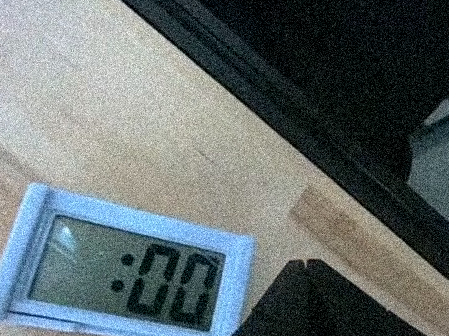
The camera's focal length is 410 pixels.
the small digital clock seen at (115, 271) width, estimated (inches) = 1.3
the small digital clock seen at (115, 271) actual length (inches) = 2.4
